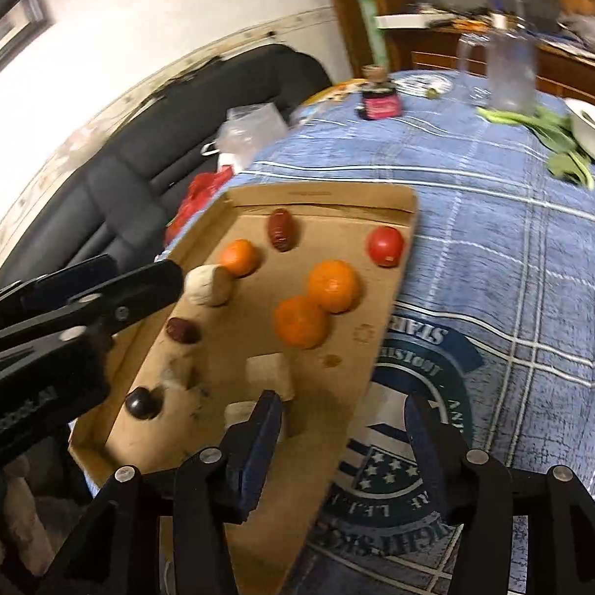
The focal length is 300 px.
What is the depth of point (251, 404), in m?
0.17
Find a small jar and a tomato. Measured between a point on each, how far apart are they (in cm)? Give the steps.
Small jar: at (379, 93), depth ≈ 33.7 cm
Tomato: at (385, 242), depth ≈ 21.2 cm
Difference across the image ≈ 26.3 cm
Depth difference = 33.7 - 21.2 = 12.5 cm
Total distance = √(difference across the image² + depth difference²) = √(26.3² + 12.5²) = 29.1 cm
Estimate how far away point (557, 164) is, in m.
0.25
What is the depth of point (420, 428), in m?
0.09
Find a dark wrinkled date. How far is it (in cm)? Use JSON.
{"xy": [281, 226], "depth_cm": 25.1}
